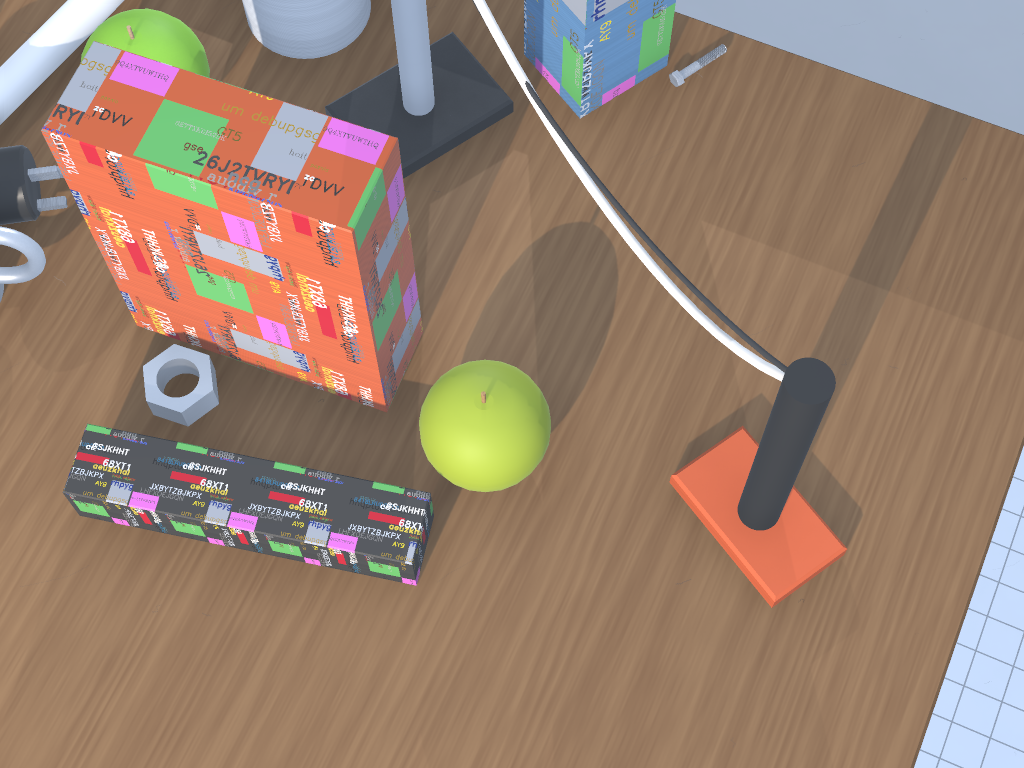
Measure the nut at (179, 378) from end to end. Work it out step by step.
Real size ≈ 4.7 cm
Opposite edges: (176, 345), (185, 425)
Apparent size = sqrt((185 - 176)^2 + (425 - 345)^2) = 81 px
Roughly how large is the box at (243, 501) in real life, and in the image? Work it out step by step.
Real size ≈ 19.9 cm
Opposite edges: (72, 466), (427, 540)
Apparent size = sqrt((427 - 72)^2 + (540 - 466)^2) = 363 px
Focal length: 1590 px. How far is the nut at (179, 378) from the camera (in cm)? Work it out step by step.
Distance = focal length * real size / apparent size = 1590 * 4.7 / 81 = 92.3 cm
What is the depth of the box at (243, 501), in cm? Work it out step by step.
Distance = focal length * real size / apparent size = 1590 * 19.9 / 363 = 87.2 cm
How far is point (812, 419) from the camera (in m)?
0.740
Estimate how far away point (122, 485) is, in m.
0.869
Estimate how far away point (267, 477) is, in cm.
87.0
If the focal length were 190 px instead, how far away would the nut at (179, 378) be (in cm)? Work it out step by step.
Distance = focal length * real size / apparent size = 190 * 4.7 / 81 = 11.0 cm
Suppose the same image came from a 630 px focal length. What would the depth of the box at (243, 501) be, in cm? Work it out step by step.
Distance = focal length * real size / apparent size = 630 * 19.9 / 363 = 34.5 cm
